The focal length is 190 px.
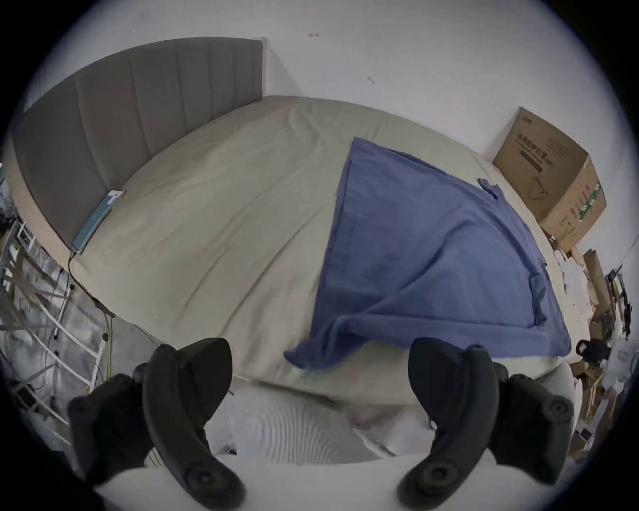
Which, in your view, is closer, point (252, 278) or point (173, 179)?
point (252, 278)

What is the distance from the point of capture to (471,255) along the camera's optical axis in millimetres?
230

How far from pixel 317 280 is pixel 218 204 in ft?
0.576

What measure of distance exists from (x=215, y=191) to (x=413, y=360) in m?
0.307

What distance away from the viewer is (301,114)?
0.518m

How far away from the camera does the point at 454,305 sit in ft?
0.590

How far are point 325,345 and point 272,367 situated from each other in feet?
0.158

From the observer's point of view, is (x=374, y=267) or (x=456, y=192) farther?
(x=456, y=192)

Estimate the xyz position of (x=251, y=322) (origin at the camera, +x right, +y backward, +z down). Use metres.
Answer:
(-0.060, -0.153, 0.058)

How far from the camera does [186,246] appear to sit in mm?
189

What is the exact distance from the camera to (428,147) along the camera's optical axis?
1.670 ft

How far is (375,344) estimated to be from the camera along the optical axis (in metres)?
0.156

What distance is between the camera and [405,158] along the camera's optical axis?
15.14 inches

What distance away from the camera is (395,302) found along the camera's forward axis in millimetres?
176

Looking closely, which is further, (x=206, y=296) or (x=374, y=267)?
(x=374, y=267)

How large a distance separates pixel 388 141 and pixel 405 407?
0.582 metres

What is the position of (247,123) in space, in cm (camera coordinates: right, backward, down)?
(-21.2, -44.1, -38.9)

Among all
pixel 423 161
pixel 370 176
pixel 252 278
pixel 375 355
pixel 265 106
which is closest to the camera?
pixel 375 355

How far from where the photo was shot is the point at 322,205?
25.1cm

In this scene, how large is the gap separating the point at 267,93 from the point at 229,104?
1.324 ft

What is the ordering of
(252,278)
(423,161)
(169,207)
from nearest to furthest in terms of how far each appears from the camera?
(252,278), (169,207), (423,161)

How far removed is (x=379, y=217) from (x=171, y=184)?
0.355 metres

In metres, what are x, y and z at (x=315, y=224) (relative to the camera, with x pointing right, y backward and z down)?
(-0.005, -0.229, -0.039)
